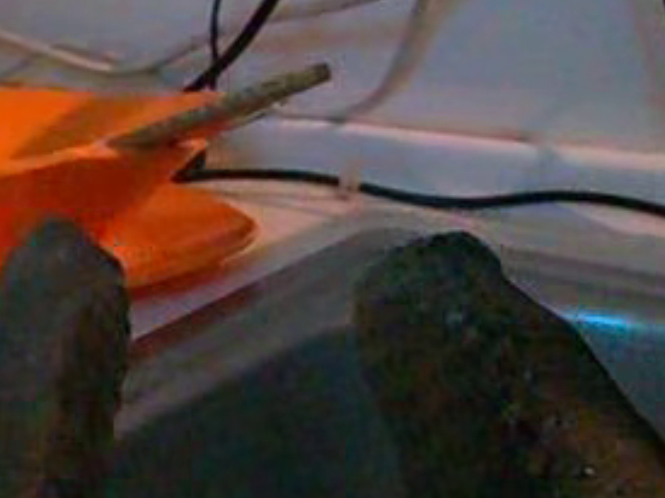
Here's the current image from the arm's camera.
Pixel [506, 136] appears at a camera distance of 48.1 cm.
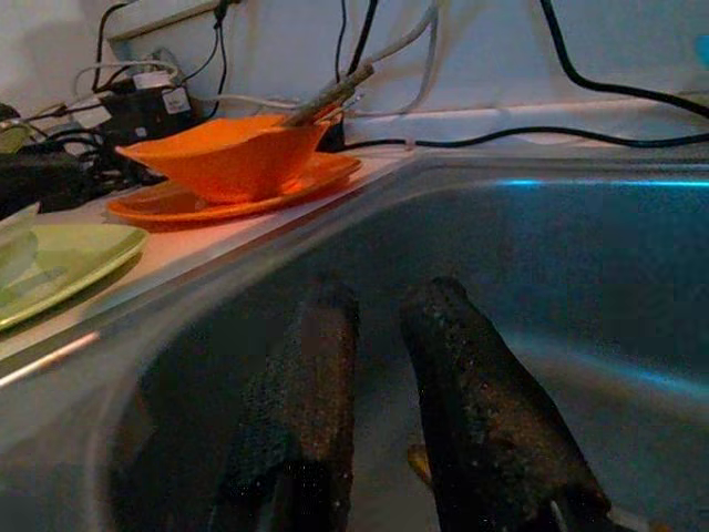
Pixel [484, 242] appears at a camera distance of 35.6 cm.
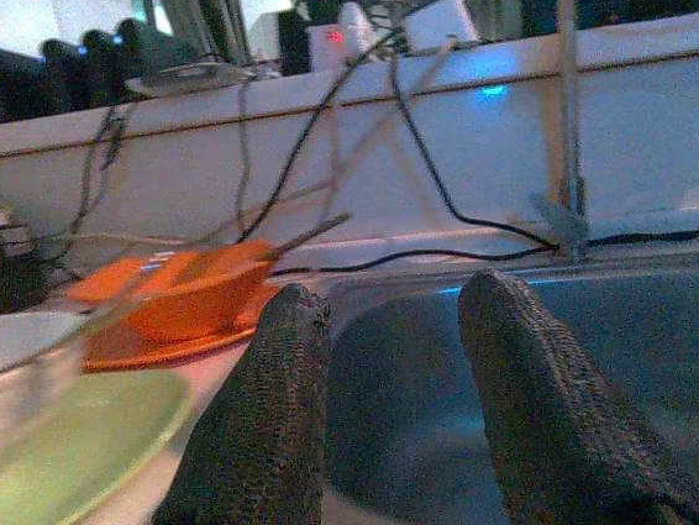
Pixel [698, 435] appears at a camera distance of 45.9 cm.
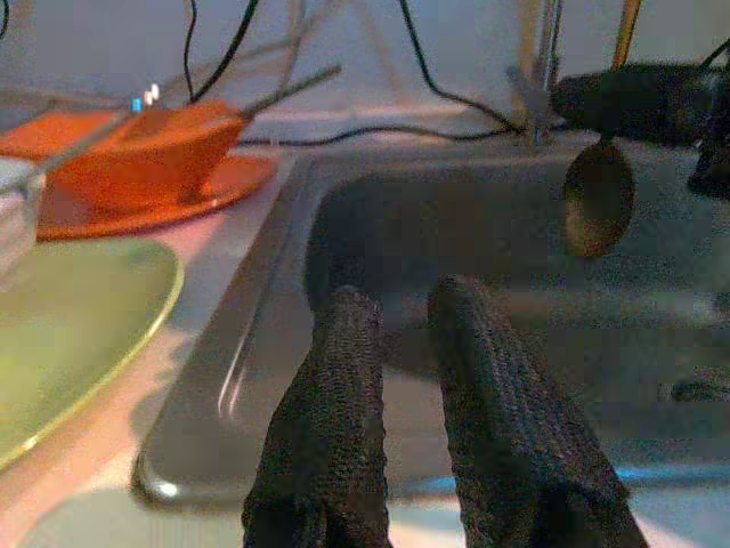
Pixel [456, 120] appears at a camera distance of 51.8 cm.
